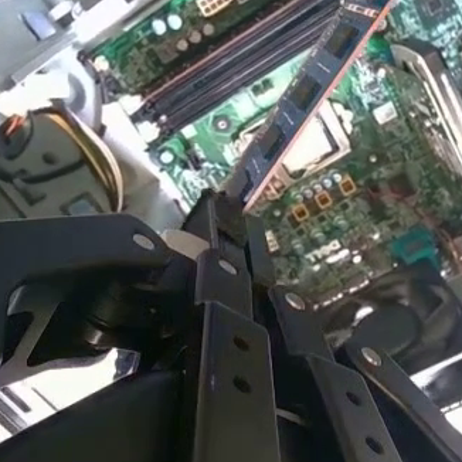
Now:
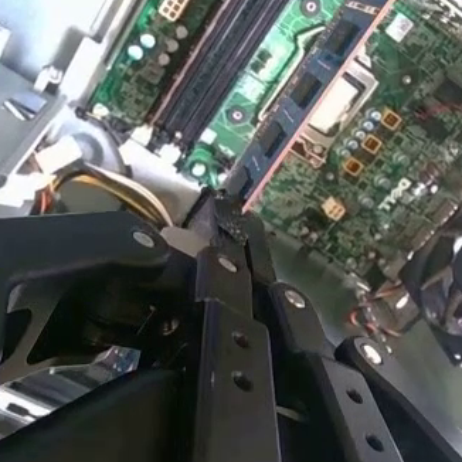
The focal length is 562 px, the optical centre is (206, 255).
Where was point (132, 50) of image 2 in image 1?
[156, 23]
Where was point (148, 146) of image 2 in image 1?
[131, 116]
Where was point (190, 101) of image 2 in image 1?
[187, 93]
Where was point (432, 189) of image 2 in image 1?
[355, 259]
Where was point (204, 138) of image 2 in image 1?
[185, 131]
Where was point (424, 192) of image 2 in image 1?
[347, 258]
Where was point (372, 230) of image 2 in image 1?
[291, 273]
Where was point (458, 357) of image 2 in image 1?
hidden
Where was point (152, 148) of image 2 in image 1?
[135, 119]
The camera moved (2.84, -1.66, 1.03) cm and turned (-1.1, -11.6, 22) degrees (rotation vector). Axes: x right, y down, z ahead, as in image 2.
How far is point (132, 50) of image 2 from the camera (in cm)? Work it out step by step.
Match in image 1: (156, 23)
Lens distortion: small
Corrected for the turn = (156, 23) rotated by (1.1, 11.6, -22) degrees = (182, 28)
Shift in x = 182 - 132 = 50 px
Pixels from centre = 182 - 206 = -24 px
Depth = (focal length * move right - pixels from centre * move ahead) / shift = (562 * 2.84 - (-24) * 1.03) / 50 = (1596.08 - (-24.72)) / 50 = 1620.8 / 50 = 32.4 cm
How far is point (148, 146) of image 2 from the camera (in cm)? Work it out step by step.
Match in image 1: (131, 116)
Lens distortion: small
Corrected for the turn = (131, 116) rotated by (1.1, 11.6, -22) degrees = (194, 123)
Shift in x = 194 - 148 = 46 px
Pixels from centre = 194 - 206 = -12 px
Depth = (focal length * move right - pixels from centre * move ahead) / shift = (562 * 2.84 - (-12) * 1.03) / 46 = (1596.08 - (-12.36)) / 46 = 1608.44 / 46 = 35.0 cm
